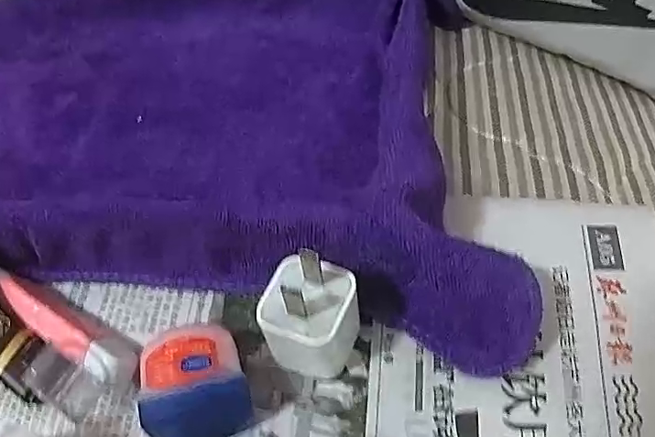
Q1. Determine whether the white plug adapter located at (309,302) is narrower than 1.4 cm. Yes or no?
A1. No.

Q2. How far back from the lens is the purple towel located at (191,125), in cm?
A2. About 24.7 cm.

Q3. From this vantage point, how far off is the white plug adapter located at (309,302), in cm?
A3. About 16.8 cm.

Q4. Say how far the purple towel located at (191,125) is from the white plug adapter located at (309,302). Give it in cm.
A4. About 13.6 cm.

